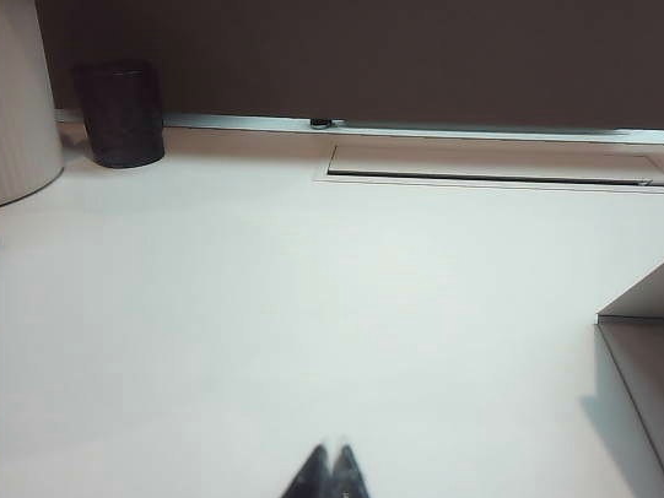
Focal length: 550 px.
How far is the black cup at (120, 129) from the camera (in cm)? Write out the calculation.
Physical size ≈ 10.7 cm
Opposite edges: (113, 61), (125, 167)
Size in pixels = √((125 − 113)² + (167 − 61)²) = 107 px
Distance from the camera = focal length × physical size ÷ size in pixels = 550 × 10.7 ÷ 107 = 55.0 cm
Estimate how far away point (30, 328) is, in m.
0.356
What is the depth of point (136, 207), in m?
0.504
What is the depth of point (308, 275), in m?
0.416
